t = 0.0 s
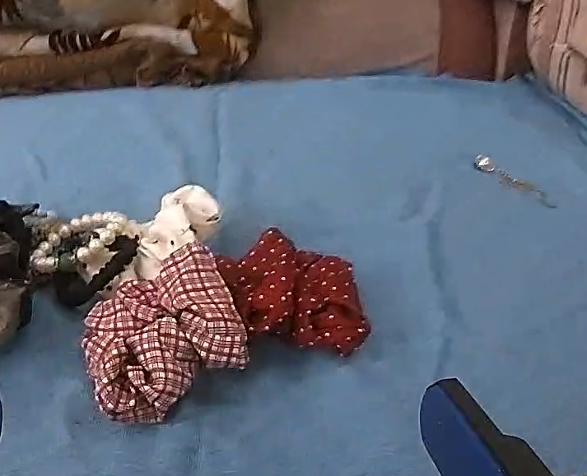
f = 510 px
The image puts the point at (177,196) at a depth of 31 centimetres.
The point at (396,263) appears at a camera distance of 33 centimetres.
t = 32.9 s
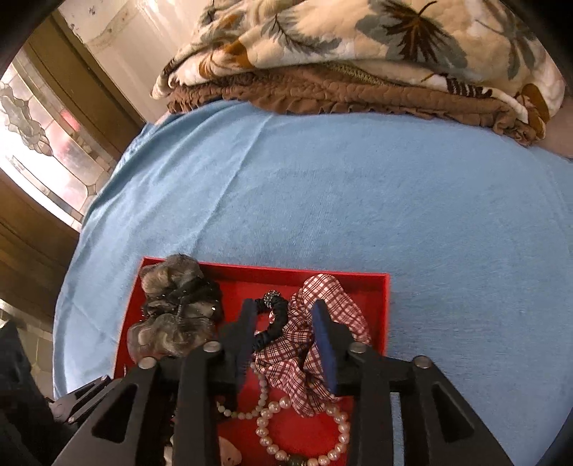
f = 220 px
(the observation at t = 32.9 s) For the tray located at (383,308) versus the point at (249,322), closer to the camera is the point at (249,322).
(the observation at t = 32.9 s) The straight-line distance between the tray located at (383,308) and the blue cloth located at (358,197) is 12 centimetres.
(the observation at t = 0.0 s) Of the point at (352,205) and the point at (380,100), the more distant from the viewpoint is the point at (380,100).
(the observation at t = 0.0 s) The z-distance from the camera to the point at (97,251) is 28 centimetres.
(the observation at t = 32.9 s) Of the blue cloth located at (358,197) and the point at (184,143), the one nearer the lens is the blue cloth located at (358,197).
